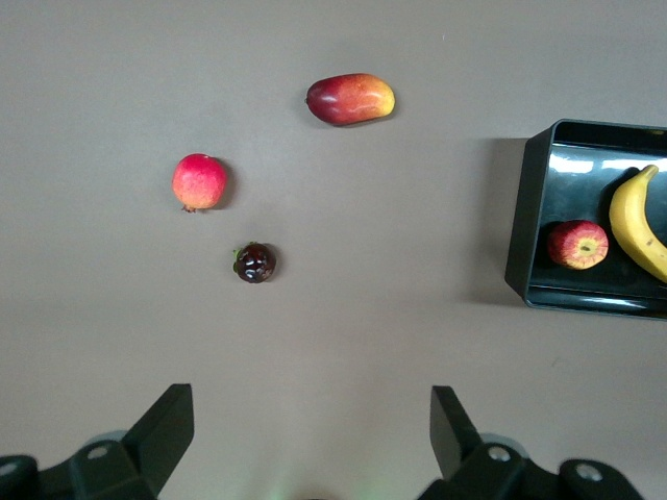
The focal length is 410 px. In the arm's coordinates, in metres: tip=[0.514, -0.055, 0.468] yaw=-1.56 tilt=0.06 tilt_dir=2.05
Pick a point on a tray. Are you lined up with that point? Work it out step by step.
Tray: pixel (537, 224)
Going straight down, the gripper lands at: (346, 259)
Offset right in the picture ≈ 0.247 m
Offset up in the picture ≈ 0.054 m
Picture right, in the arm's axes = (cos(yaw), sin(yaw)) = (cos(-1.56), sin(-1.56)) = (0.011, -1.000)
Picture up, in the arm's axes = (-sin(yaw), cos(yaw)) = (1.000, 0.011)
Move = offset right × picture right + offset up × picture up = 0.247 × (0.011, -1.000) + 0.054 × (1.000, 0.011) = (0.057, -0.246) m
Target = tip + move = (0.514, -0.055) + (0.057, -0.246) = (0.571, -0.301) m
Distance to move = √(0.057² + (-0.246)²) = 0.253 m
Lined up (within 0.02 m)? 0.253 ≥ 0.02, so no
